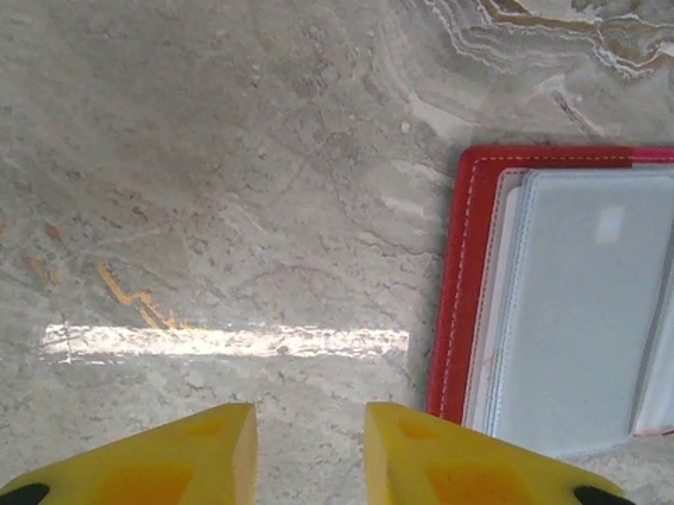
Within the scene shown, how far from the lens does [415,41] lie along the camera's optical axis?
134 millimetres

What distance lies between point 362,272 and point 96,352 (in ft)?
0.234

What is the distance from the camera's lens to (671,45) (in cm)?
15.9

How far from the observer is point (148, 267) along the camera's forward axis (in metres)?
0.131

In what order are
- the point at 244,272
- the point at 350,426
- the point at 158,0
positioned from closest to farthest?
the point at 158,0 → the point at 244,272 → the point at 350,426

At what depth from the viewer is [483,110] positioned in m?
0.146

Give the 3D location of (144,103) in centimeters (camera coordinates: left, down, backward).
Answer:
(4.3, -3.3, -11.8)

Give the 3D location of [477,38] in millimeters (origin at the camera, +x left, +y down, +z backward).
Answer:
(-36, -55, -139)

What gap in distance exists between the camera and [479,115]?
0.146 meters

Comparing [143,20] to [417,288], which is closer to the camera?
[143,20]

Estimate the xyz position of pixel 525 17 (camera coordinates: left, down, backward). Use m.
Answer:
(-0.049, -0.061, -0.141)

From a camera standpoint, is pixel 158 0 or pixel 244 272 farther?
pixel 244 272

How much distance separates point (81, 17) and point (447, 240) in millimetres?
107

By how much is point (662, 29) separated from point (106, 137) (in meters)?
0.153

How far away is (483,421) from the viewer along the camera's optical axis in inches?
6.79

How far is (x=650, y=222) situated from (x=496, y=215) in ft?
0.168

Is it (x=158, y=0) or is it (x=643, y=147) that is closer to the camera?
(x=158, y=0)

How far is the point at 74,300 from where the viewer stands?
0.128 m

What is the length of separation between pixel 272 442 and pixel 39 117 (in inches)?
4.20

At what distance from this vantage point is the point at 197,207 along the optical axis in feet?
0.426

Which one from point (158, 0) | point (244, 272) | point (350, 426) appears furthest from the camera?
point (350, 426)

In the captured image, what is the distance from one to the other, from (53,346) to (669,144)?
7.24 inches

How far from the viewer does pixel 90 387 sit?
0.447ft
